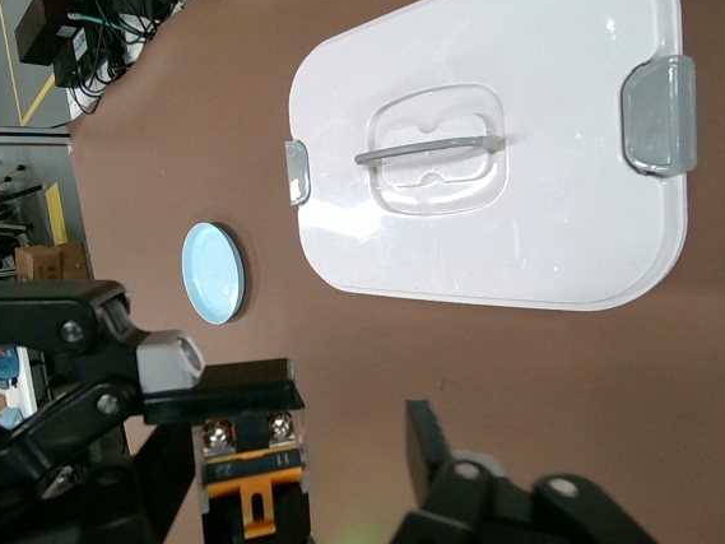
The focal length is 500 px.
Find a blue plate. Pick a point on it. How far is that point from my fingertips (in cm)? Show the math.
Where the fingertips would meet: at (300, 419), depth ≈ 16.4 cm
Blue plate: at (212, 263), depth ≈ 90.0 cm
Ahead = object depth - fingertip depth = 90.0 - 16.4 = 73.6 cm
Right of the fingertips ≈ -21.0 cm
Down from the fingertips ≈ -1.8 cm
Straight-line distance = √(ahead² + right² + down²) = √(73.6² + (-21.0)² + (-1.8)²) = 76.6 cm
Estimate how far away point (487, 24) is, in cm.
34.7
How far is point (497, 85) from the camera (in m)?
0.347
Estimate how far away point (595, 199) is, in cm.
31.2
